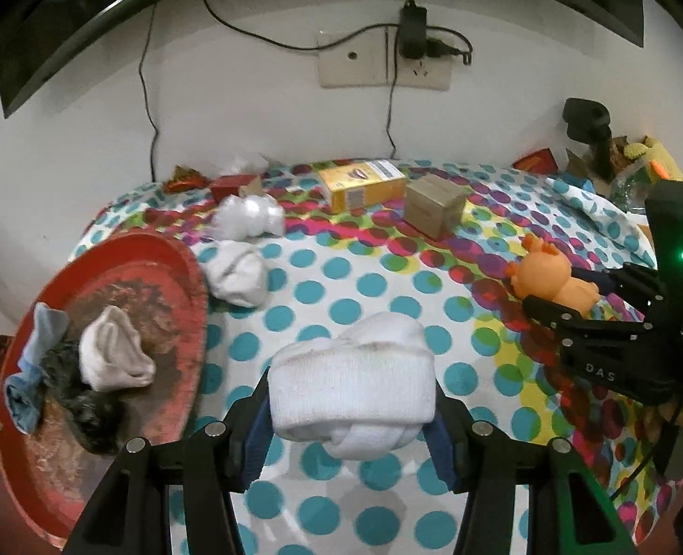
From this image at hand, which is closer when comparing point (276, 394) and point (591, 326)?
point (276, 394)

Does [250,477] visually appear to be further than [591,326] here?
No

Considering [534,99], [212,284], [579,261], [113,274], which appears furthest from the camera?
[534,99]

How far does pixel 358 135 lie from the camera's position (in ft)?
1.202

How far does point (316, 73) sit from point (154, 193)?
289mm

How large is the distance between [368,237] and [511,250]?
0.146m

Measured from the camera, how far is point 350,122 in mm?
352

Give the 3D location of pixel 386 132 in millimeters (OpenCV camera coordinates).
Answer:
(62, -205, 362)

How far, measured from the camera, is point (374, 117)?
0.346 metres

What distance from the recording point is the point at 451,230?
267 mm

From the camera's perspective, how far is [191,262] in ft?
0.684

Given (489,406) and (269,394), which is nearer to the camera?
(269,394)

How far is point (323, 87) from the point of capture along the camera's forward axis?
313mm

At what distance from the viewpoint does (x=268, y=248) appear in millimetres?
268

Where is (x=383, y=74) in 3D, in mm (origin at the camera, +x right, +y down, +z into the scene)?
(51, -260, 294)

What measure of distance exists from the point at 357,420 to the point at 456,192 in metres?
0.232

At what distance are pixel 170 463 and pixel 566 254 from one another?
1.179ft

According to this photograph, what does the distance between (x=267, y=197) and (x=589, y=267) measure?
35.6 cm

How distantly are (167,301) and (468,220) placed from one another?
1.030ft

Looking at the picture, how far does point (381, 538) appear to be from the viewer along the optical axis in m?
0.104

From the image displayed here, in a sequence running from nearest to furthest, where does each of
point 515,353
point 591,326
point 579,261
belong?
1. point 591,326
2. point 515,353
3. point 579,261

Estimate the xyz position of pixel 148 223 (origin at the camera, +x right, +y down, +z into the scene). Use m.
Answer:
(-0.267, -0.080, 0.326)

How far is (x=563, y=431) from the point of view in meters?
0.128
